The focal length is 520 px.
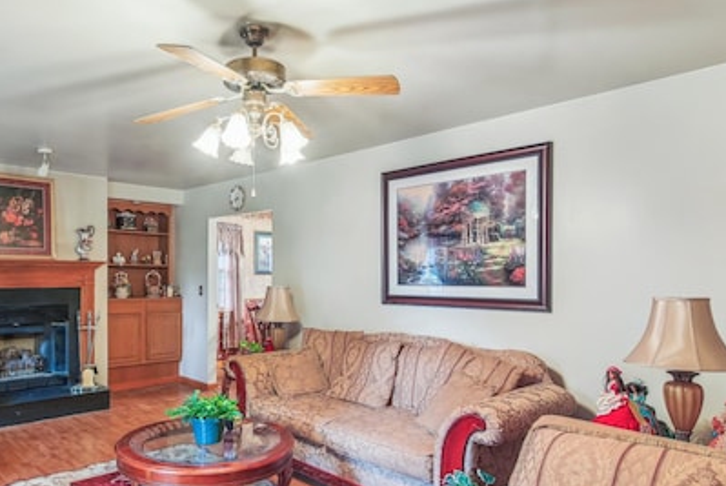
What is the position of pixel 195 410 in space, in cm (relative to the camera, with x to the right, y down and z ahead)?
(-88, 87, 259)

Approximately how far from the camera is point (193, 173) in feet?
16.8

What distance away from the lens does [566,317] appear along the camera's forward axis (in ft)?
10.8

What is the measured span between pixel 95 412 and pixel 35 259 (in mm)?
1584

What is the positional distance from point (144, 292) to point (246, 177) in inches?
83.7

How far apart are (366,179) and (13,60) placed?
8.58 ft

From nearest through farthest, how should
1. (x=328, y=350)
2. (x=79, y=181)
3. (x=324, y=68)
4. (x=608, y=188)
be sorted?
(x=324, y=68) < (x=608, y=188) < (x=328, y=350) < (x=79, y=181)

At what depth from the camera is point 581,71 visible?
2.87 metres

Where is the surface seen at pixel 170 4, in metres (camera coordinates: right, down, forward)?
(-0.72, -0.88, 1.88)

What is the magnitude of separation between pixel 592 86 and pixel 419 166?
1.21 meters

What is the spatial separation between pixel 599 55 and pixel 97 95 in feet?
8.39

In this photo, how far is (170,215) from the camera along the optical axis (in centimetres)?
616

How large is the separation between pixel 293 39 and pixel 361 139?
5.77 feet

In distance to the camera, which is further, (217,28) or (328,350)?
(328,350)

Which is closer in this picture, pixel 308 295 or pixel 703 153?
pixel 703 153

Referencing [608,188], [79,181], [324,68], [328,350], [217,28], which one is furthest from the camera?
[79,181]

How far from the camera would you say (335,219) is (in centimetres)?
445

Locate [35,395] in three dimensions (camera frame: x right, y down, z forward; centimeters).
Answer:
(-305, 143, 439)

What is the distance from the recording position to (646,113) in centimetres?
308

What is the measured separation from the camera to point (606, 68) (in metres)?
2.84

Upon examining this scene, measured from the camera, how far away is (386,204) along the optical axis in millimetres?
4093

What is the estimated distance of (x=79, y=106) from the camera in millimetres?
2944

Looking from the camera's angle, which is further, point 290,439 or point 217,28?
point 290,439
